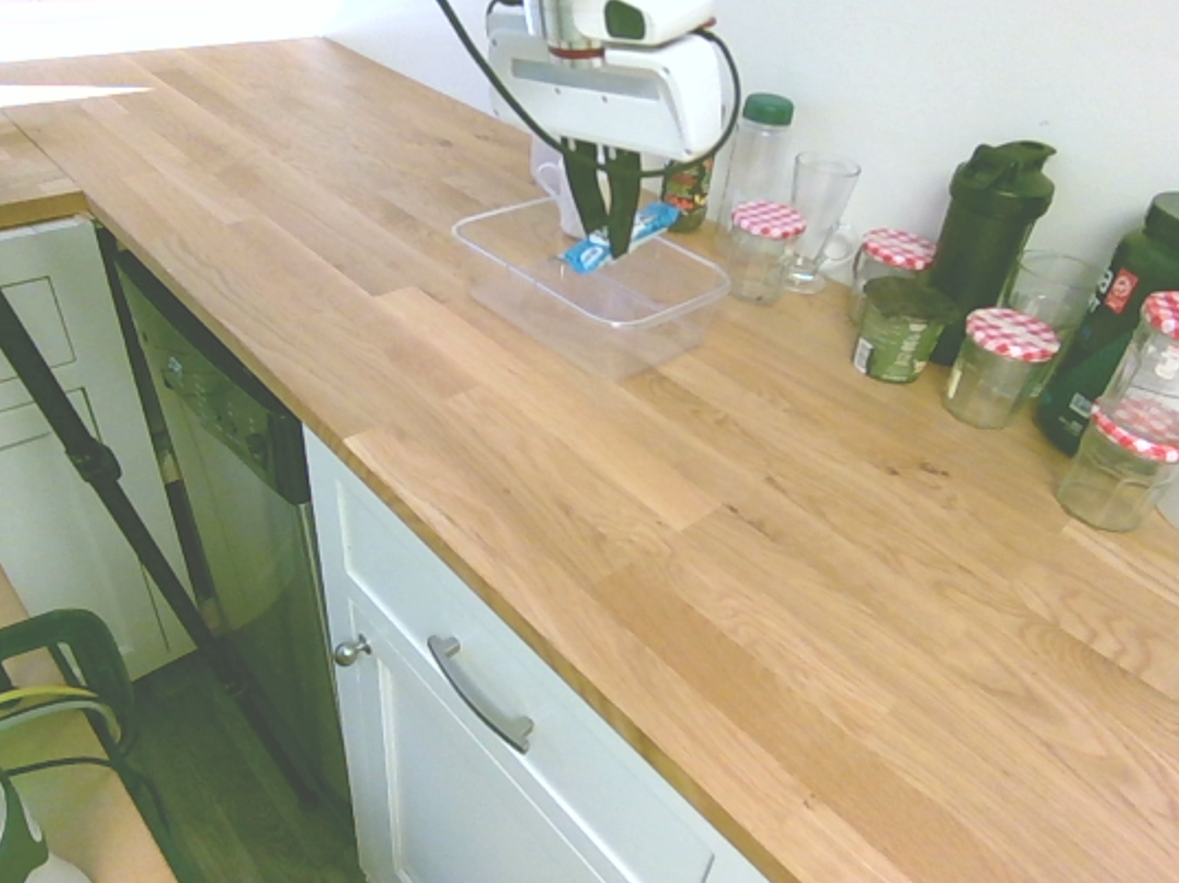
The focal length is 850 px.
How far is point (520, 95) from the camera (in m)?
0.658
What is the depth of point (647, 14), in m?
0.532
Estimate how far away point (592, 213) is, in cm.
68.7
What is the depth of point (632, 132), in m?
0.607
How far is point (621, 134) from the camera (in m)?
0.614
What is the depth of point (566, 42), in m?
0.588
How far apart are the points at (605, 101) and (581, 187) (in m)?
0.083
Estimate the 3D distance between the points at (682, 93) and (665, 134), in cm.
3.7
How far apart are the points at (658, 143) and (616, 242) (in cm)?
10.4
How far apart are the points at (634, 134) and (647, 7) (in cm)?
9.0
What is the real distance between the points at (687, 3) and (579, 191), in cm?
17.5
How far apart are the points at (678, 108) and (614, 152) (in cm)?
8.0
